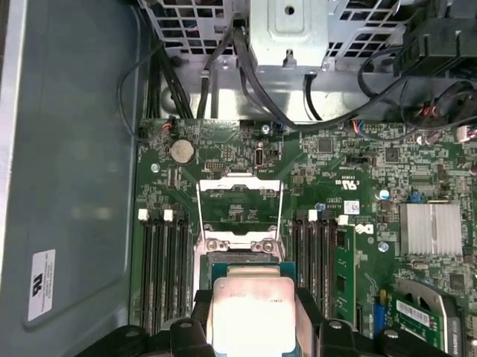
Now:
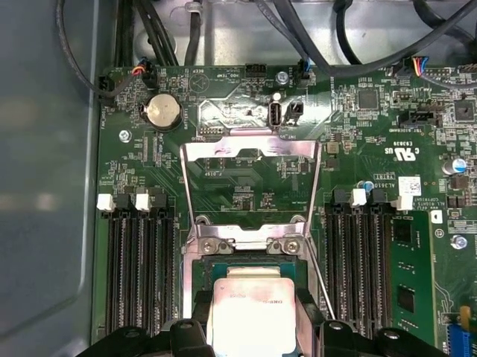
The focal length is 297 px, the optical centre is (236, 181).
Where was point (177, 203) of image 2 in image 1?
[191, 215]
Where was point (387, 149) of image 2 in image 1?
[337, 181]
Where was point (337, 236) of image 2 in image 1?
[299, 241]
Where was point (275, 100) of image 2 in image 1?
[259, 147]
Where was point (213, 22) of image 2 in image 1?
[218, 84]
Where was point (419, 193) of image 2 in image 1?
[357, 212]
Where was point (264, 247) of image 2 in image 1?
[249, 247]
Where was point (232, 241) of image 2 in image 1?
[228, 242]
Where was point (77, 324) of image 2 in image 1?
[122, 295]
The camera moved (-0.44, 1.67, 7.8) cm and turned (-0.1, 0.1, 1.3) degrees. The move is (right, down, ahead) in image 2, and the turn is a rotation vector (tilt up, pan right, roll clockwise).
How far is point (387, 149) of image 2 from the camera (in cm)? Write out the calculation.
Same point in image 1: (337, 181)
Lens distortion: small
With the camera's turn undone = (337, 181) rotated by (0.1, -0.1, -1.3) degrees = (336, 178)
Parallax in x = 336 - 387 = -51 px
Pixels from centre = 336 - 236 = 100 px
Depth = (focal length × move right - pixels from centre × move ahead) / parallax = (297 × (-0.44) - 100 × 7.8) / (-51) = (-130.68 - 780) / (-51) = -910.68 / (-51) = 17.9 cm
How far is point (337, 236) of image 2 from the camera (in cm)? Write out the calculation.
Same point in image 1: (299, 241)
Lens distortion: small
With the camera's turn undone = (299, 241) rotated by (0.1, -0.1, -1.3) degrees = (300, 239)
Parallax in x = 300 - 337 = -37 px
Pixels from centre = 300 - 236 = 64 px
Depth = (focal length × move right - pixels from centre × move ahead) / parallax = (297 × (-0.44) - 64 × 7.8) / (-37) = (-130.68 - 499.2) / (-37) = -629.88 / (-37) = 17.0 cm
